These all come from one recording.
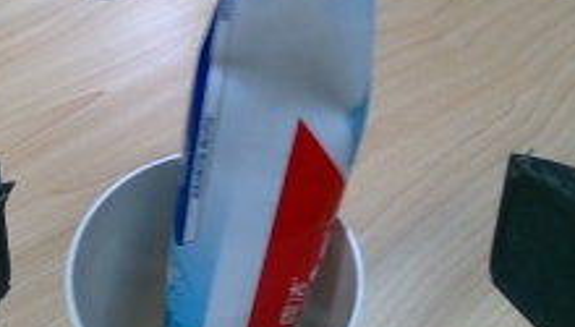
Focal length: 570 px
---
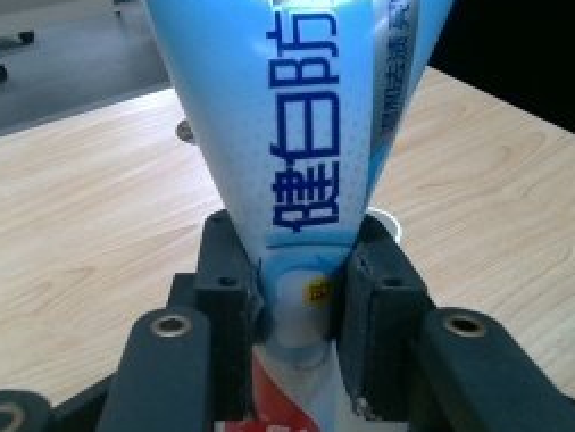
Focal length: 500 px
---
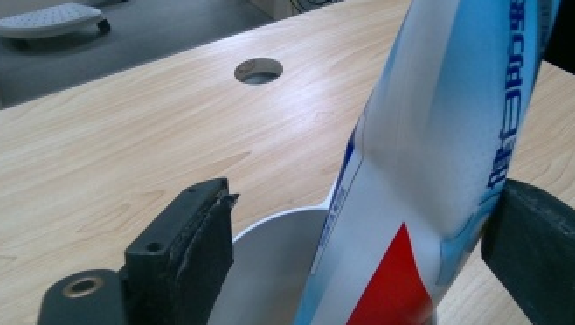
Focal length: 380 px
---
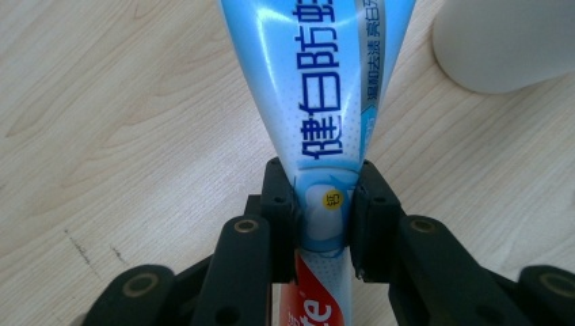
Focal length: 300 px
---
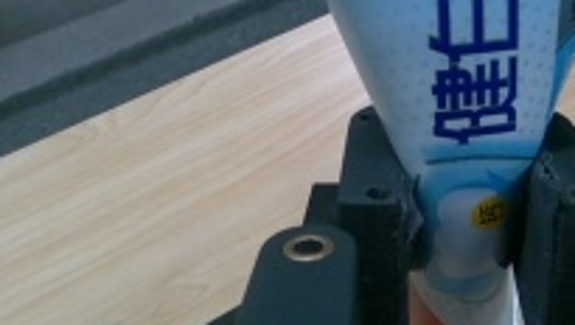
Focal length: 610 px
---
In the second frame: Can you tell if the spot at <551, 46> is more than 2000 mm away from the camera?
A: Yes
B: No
B
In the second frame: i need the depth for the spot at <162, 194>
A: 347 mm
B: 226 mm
A
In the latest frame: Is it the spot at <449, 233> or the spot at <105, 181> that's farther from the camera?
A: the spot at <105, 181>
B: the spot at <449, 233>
A
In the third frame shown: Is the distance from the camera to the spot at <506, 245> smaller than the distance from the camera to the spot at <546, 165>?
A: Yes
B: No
A
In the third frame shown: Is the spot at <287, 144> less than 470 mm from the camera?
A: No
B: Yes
B
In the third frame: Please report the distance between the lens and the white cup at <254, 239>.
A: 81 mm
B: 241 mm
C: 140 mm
C
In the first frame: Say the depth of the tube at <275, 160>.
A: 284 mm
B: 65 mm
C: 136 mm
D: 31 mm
C
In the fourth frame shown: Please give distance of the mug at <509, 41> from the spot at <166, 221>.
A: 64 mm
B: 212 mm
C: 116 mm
B
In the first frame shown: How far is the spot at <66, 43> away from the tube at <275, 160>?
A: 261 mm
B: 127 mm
A
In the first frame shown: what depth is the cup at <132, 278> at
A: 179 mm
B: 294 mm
A
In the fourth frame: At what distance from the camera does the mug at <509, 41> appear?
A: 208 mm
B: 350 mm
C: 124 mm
C
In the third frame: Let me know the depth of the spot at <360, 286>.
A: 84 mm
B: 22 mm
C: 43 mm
A
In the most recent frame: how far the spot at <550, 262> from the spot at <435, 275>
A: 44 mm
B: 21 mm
B
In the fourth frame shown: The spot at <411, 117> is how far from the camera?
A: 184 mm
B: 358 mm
A
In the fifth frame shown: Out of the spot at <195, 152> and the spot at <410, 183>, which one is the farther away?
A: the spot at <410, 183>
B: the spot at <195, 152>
B
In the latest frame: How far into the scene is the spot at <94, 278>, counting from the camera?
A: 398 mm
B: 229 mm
A
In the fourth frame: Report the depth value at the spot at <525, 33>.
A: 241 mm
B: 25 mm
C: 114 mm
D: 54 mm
C
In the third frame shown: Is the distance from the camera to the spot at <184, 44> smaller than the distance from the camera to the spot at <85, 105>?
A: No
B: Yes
A
